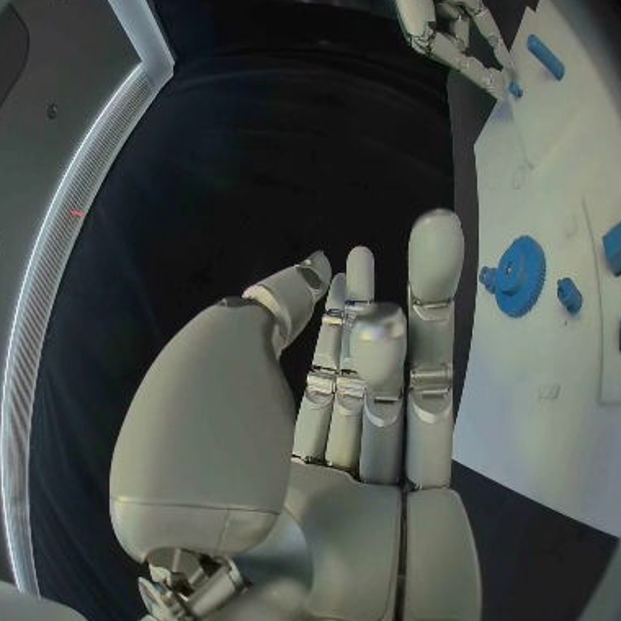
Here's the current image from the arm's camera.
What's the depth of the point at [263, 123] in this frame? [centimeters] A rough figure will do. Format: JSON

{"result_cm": 82}

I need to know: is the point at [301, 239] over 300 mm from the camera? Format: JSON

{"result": true}

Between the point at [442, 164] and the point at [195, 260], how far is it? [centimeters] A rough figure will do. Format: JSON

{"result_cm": 91}

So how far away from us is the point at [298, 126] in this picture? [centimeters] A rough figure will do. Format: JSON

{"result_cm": 80}

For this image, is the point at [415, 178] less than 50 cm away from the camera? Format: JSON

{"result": false}

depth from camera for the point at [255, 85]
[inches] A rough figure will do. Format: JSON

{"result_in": 36}

